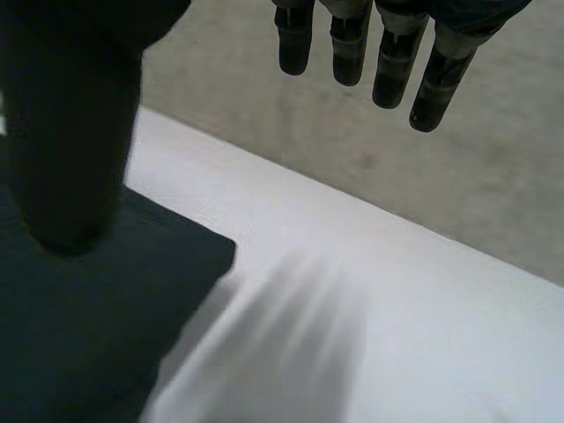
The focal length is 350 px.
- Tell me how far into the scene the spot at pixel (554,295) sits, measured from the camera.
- Close to 0.524 m.
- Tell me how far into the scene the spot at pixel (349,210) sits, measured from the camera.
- Close to 0.577 m.
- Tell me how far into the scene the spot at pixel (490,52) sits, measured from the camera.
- Close to 0.514 m.
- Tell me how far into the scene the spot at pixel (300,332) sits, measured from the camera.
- Close to 0.281 m.
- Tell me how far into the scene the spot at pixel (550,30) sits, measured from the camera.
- Close to 0.483 m.
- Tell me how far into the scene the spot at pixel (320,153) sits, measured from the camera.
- Close to 0.656 m.
